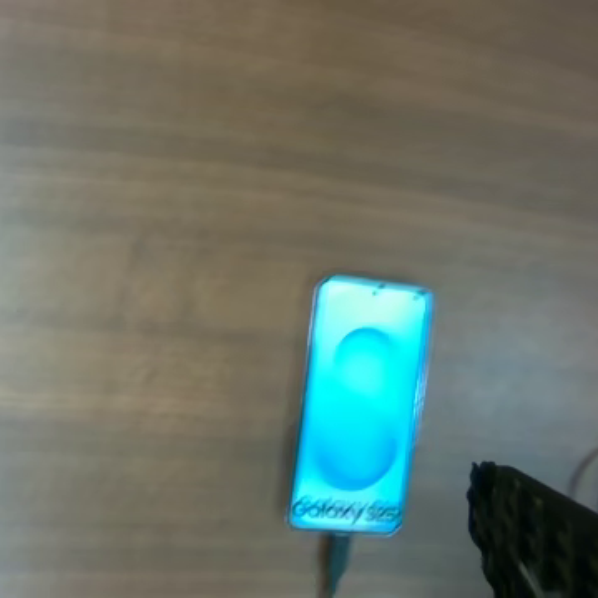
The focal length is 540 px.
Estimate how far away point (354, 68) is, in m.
0.317
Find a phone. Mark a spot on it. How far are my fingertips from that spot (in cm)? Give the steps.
Where the fingertips would meet: pixel (224, 491), depth ≈ 9.5 cm
Phone: pixel (371, 318), depth ≈ 31.2 cm
Forward = object depth − fingertip depth = 31.2 − 9.5 = 21.7 cm
Right of the fingertips ≈ 8.3 cm
Down from the fingertips ≈ -2.4 cm
Distance = √(forward² + right² + down²) = √(21.7² + 8.3² + (-2.4)²) = 23.4 cm
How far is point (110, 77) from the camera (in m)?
0.293
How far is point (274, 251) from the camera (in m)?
0.310
